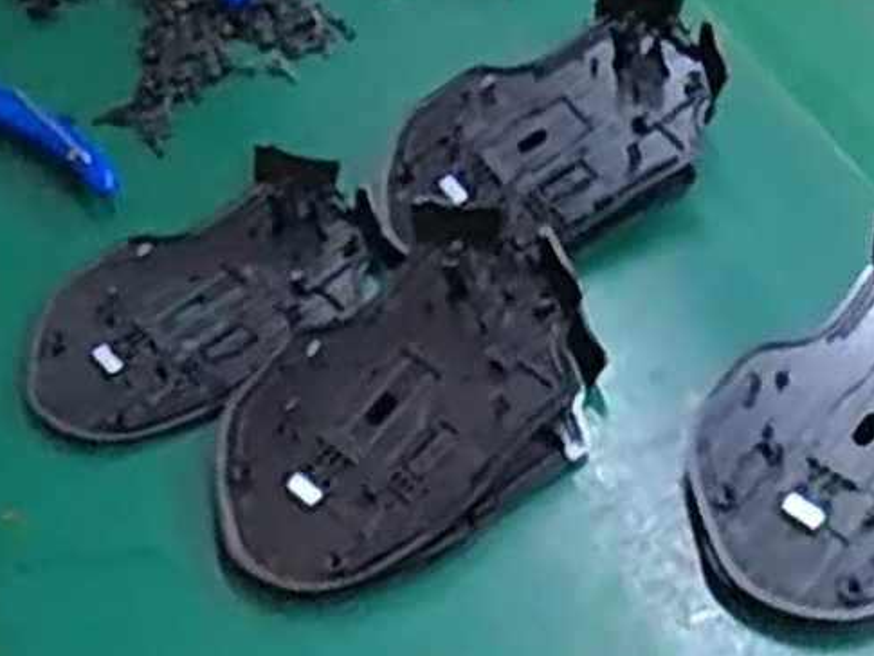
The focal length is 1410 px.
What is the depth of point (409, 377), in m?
0.366
